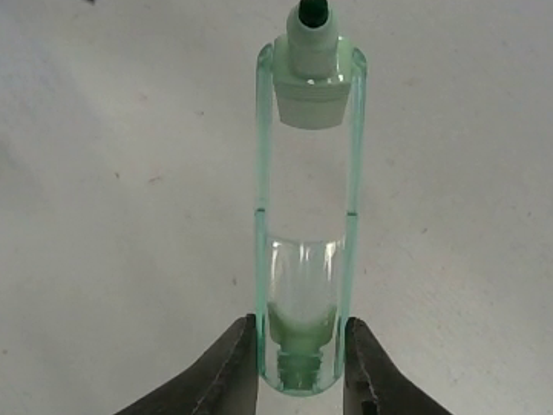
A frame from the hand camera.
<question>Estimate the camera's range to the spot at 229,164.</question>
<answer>About 31.4 centimeters from the camera.</answer>
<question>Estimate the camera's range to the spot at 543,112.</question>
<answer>About 33.2 centimeters from the camera.</answer>
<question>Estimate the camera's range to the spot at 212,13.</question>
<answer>About 35.1 centimeters from the camera.</answer>
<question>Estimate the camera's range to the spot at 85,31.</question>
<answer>About 34.4 centimeters from the camera.</answer>
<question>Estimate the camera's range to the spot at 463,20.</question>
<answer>About 35.6 centimeters from the camera.</answer>
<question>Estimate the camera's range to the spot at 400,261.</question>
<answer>About 29.5 centimeters from the camera.</answer>
